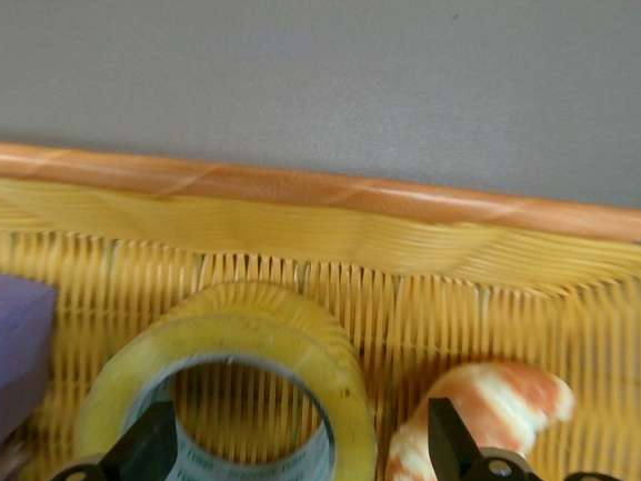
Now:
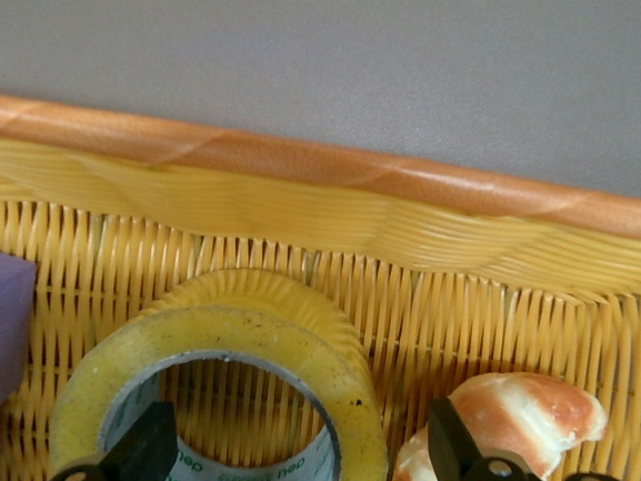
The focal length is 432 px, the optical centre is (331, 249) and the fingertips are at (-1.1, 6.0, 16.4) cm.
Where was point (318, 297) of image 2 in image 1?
[310, 303]
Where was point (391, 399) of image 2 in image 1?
[382, 393]
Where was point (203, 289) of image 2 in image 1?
[206, 301]
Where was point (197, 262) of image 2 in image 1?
[199, 278]
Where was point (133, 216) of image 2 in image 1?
[141, 239]
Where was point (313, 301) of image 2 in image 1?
[306, 307]
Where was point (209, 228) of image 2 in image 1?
[209, 247]
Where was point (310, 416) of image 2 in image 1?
[309, 413]
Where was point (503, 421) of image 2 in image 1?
[480, 405]
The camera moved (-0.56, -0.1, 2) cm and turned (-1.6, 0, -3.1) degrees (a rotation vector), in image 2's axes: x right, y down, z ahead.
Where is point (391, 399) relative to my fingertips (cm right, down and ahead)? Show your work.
In image 1: (382, 393)
Lens distortion: small
Without the rotation = (382, 393) rotated by (1.6, 0, 3.1) degrees = (374, 382)
Shift in x = 374 − 391 = -17 px
Pixels from centre = 374 − 331 = 43 px
Depth = (focal length × move right − pixels from centre × move ahead) / shift = (432 × (-0.56) − 43 × 2) / (-17) = (-241.92 − 86) / (-17) = -327.92 / (-17) = 19.3 cm
Right of the camera = (x − centre x) × depth / focal length = (391 − 331) × 19.3 / 432 = 2.7 cm
Down from the camera = (y − centre y) × depth / focal length = (399 − 249) × 19.3 / 432 = 6.7 cm
From the fingertips = (right, down, depth) − fingertips = (2.7, 6.7, 19.3) − (-1.1, 6.0, 16.4) = (3.8, 0.7, 2.9) cm
Would the fingertips close on that exact spot? no
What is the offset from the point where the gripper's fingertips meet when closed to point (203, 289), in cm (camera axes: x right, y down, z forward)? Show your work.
In image 1: (206, 301)
Lens distortion: small
Without the rotation = (206, 301) rotated by (1.6, 0, 3.1) degrees = (204, 282)
Shift in y = 282 − 289 = -7 px, too small to triangulate
Depth ≈ 14.7 cm
Right of the camera = (x − centre x) × depth / focal length = (203 − 331) × 14.7 / 432 = -4.4 cm
Down from the camera = (y − centre y) × depth / focal length = (289 − 249) × 14.7 / 432 = 1.4 cm
From the fingertips = (right, down, depth) − fingertips = (-4.4, 1.4, 14.7) − (-1.1, 6.0, 16.4) = (-3.3, -4.6, -1.7) cm
Would the fingertips close on that exact spot? no
